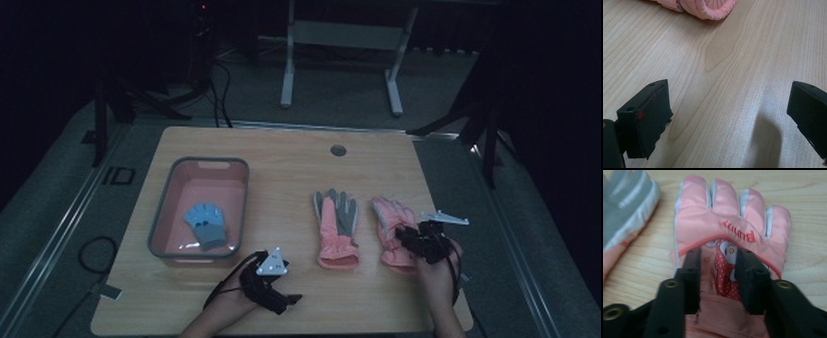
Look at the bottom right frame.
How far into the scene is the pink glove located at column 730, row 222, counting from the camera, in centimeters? 12.9 centimeters
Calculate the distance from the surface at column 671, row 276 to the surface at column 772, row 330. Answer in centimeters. 10.8 centimeters
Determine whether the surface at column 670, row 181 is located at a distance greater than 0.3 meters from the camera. No
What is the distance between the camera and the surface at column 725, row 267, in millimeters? 103 millimeters
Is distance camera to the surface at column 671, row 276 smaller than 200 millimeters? Yes
